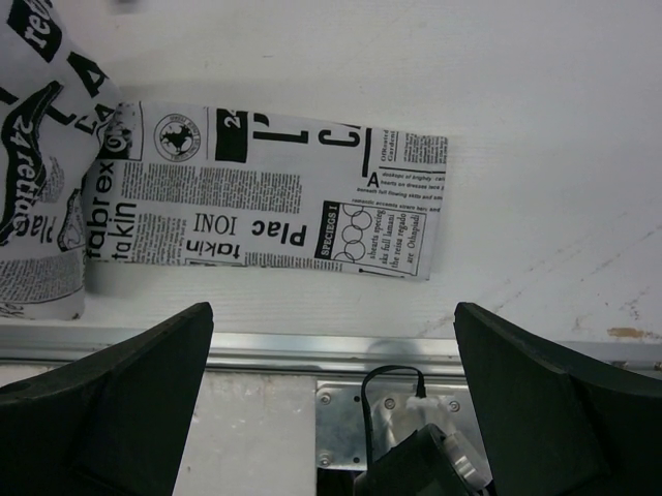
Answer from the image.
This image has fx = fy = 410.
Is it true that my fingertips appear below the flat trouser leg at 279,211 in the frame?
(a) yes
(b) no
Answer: (a) yes
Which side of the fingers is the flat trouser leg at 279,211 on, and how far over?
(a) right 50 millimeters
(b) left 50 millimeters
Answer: (b) left 50 millimeters
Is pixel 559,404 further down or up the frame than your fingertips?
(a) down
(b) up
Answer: (a) down
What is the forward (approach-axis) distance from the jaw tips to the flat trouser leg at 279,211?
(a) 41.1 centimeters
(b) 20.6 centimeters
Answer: (b) 20.6 centimeters
